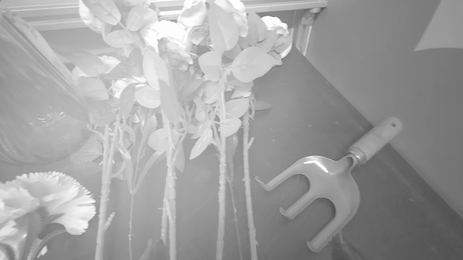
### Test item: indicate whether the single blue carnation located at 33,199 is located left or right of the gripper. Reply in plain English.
In this image, the single blue carnation located at 33,199 sits on the gripper's left.

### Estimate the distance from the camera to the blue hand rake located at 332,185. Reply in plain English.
The distance from the camera to the blue hand rake located at 332,185 is 0.201 metres.

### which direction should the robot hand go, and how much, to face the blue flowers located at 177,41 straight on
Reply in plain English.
In the wrist camera view, aligning the jaws with the blue flowers located at 177,41 takes a move of 0.086 metres to the left and 0.095 metres up.

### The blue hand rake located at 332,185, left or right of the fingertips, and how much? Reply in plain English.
Measured sideways from the fingers, the position of the blue hand rake located at 332,185 is 0.094 metres to the right.

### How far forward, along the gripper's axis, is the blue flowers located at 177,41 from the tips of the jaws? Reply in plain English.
Looking down the gripper's axis, the fingertips are behind the blue flowers located at 177,41 by 0.200 metres.

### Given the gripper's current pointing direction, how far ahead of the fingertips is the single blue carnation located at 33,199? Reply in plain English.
Projected onto the approach axis, the distance from the fingertips to the single blue carnation located at 33,199 comes to 0.045 metres.

